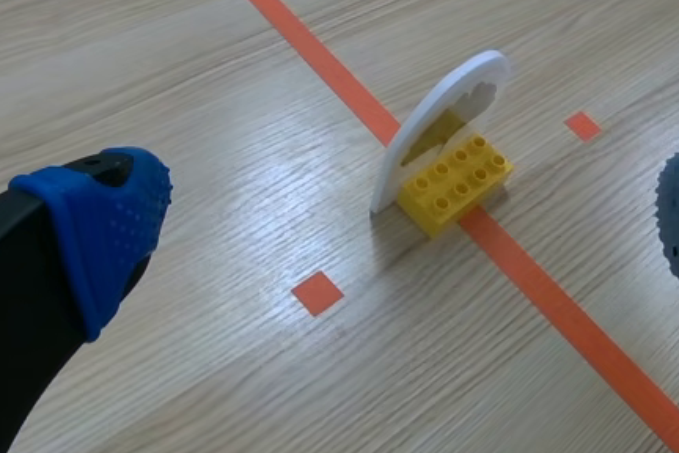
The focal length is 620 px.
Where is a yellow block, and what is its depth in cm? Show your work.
Position in the image: (459, 180)
Edges: (412, 217), (494, 150)
Span in the image = √((494 - 412)² + (217 - 150)²) = 106 px
Real span ≈ 6.4 cm
Depth = focal length · real span / span in the image = 620 · 6.4 / 106 = 37.4 cm
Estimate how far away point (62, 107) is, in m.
0.38
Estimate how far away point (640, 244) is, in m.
0.36
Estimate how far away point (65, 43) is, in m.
0.41
